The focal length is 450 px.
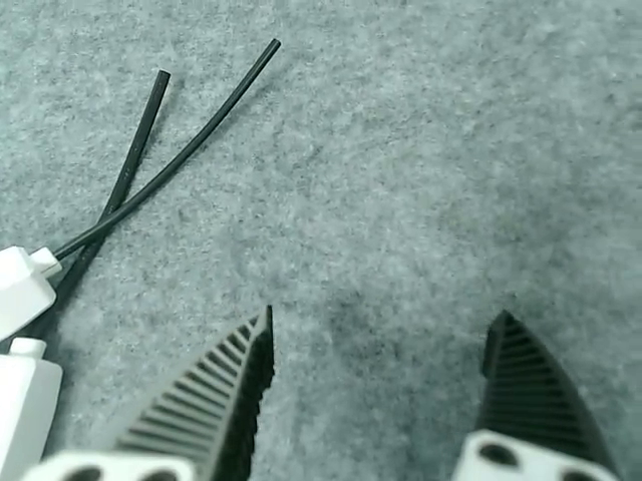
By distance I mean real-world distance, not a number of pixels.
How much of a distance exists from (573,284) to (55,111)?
207 mm

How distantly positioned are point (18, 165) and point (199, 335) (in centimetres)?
10.8

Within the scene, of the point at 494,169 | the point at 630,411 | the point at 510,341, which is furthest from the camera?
the point at 494,169

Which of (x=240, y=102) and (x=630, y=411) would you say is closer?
(x=630, y=411)

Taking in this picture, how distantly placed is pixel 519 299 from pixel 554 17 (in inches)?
4.23

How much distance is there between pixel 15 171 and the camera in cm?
18.3

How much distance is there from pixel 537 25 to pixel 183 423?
0.177m

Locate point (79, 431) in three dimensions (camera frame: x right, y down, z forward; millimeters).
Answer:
(-78, 62, 149)

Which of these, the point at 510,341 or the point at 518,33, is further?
the point at 518,33

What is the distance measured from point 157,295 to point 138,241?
2.2cm

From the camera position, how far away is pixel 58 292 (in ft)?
0.529

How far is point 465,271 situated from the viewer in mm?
147

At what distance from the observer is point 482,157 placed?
0.157 metres

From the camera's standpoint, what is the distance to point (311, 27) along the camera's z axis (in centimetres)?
18.4

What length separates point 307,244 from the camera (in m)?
0.157

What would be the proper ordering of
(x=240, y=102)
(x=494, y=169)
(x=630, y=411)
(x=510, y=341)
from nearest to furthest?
(x=510, y=341) → (x=630, y=411) → (x=494, y=169) → (x=240, y=102)

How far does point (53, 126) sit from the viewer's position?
18.8cm

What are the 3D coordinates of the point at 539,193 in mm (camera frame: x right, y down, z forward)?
(73, -16, 151)

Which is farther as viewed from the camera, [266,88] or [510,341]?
[266,88]

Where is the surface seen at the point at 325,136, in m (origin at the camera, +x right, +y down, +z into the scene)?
(0.003, -0.039, 0.168)

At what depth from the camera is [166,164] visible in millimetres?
175

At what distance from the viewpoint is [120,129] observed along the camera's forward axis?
0.183 metres

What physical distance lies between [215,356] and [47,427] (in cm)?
8.4
